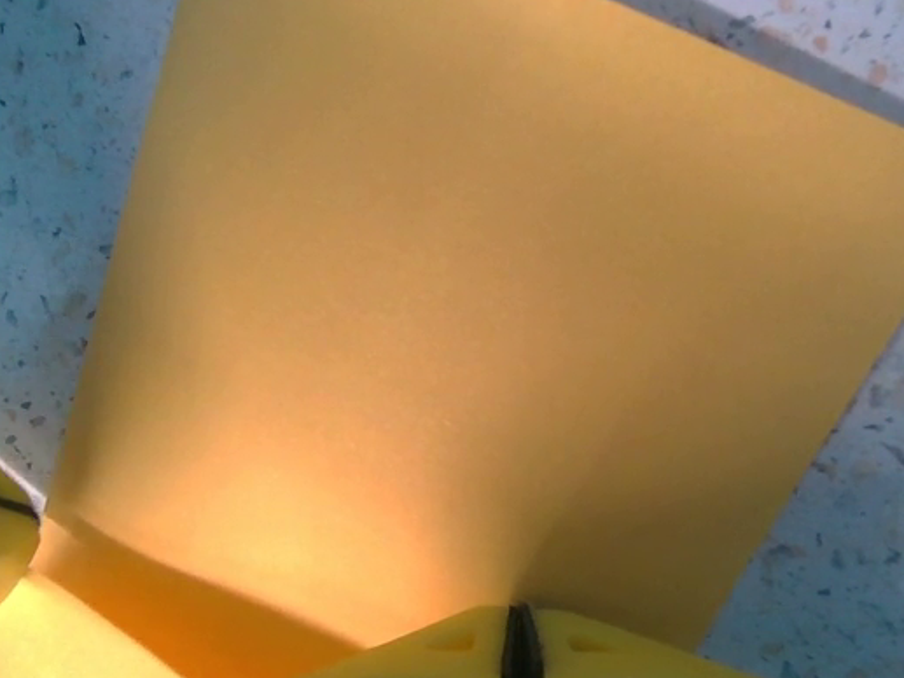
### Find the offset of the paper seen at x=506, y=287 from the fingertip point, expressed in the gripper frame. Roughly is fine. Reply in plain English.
Getting the fingertips onto the paper seen at x=506, y=287 requires moving 0 cm left, 4 cm up and 2 cm forward.

